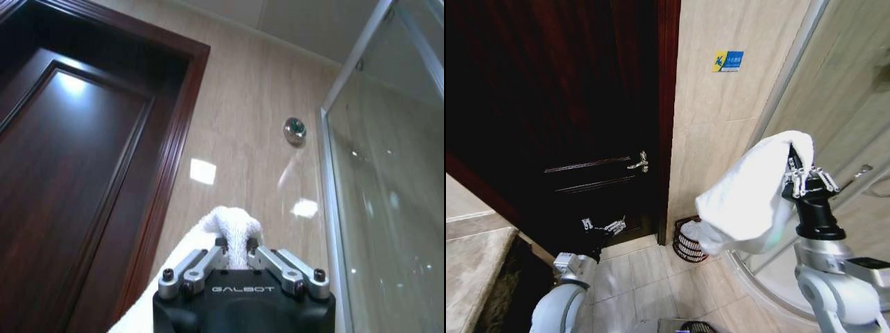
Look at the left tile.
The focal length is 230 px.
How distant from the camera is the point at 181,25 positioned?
106.1 centimetres

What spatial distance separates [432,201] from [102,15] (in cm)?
119.0

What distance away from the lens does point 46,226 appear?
66.7cm

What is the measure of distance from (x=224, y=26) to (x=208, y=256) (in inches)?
44.95

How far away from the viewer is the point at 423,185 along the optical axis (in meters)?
0.507

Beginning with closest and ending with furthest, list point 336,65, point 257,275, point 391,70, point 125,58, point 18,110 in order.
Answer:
point 257,275 → point 391,70 → point 18,110 → point 125,58 → point 336,65

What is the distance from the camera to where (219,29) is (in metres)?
1.114

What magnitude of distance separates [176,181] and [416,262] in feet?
2.061

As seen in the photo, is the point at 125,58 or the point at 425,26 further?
the point at 125,58

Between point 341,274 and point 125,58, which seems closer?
point 341,274

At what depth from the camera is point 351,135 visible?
2.581 feet

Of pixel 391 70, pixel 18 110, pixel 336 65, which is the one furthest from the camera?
pixel 336 65

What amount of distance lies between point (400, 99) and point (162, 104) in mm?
844

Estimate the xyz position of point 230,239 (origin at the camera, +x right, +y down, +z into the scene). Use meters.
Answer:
(0.005, 0.045, 0.197)

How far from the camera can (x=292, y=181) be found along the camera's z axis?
80.8 cm

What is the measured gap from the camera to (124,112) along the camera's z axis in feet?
3.003

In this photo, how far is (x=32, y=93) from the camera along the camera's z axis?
858 millimetres

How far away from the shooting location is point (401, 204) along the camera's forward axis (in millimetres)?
553

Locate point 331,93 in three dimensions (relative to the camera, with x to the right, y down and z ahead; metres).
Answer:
(0.445, -0.238, 0.926)

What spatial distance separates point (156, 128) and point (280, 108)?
1.719 feet

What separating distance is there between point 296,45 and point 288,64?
0.130 m

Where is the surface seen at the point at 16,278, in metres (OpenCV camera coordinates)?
(-0.563, 0.220, 0.600)

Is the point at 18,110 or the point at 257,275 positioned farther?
the point at 18,110
